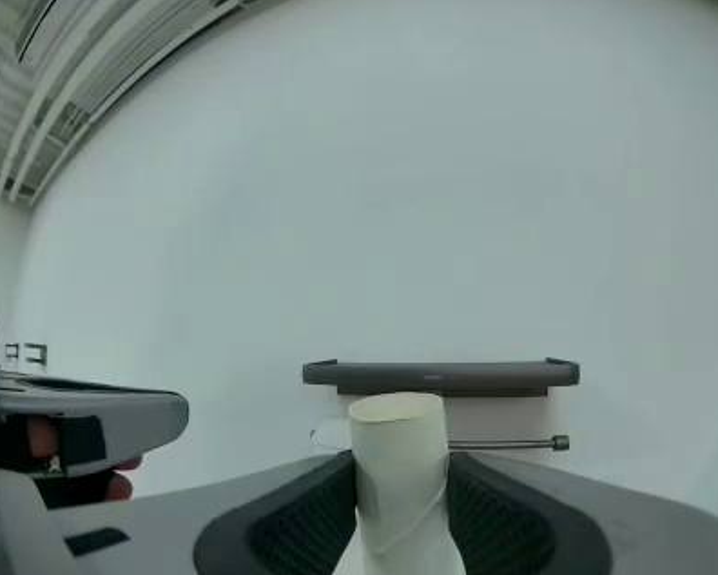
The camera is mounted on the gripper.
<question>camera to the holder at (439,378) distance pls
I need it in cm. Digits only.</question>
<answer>25</answer>
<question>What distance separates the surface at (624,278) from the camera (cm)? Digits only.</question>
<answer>30</answer>
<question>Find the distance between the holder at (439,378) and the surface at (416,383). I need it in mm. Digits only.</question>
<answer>24</answer>
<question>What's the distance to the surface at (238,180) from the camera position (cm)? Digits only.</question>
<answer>62</answer>
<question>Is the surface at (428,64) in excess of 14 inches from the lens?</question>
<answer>yes</answer>
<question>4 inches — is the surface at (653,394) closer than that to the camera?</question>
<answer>no</answer>
